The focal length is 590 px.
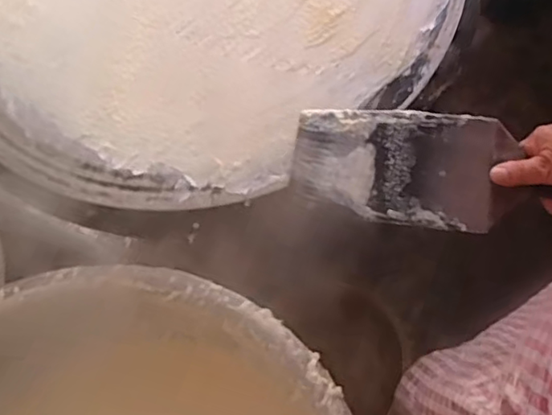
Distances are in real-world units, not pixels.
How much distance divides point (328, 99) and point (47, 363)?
417 millimetres

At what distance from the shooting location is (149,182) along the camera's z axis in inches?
25.72

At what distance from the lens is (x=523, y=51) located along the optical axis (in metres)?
1.465

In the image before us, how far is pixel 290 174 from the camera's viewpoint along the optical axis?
2.048 ft

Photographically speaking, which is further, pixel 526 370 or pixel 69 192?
pixel 69 192

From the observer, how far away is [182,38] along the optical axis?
0.685m

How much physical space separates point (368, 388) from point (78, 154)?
1.966 feet

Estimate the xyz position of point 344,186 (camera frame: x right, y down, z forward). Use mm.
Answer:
(68, -21, 575)

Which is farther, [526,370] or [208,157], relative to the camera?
[208,157]

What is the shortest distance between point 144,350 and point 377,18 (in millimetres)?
458

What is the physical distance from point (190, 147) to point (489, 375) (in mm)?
373

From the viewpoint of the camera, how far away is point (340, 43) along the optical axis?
65.0cm

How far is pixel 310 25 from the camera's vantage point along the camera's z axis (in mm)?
658

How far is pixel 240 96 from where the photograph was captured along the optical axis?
0.656m

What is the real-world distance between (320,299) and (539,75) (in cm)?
91.8

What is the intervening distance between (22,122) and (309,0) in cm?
33.0

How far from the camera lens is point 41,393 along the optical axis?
0.760 m

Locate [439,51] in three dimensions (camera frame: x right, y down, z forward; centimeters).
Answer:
(18.3, -17.6, 63.1)

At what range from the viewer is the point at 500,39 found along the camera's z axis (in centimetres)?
145.5

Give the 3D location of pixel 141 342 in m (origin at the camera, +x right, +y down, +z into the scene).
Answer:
(-0.140, 0.145, 0.740)
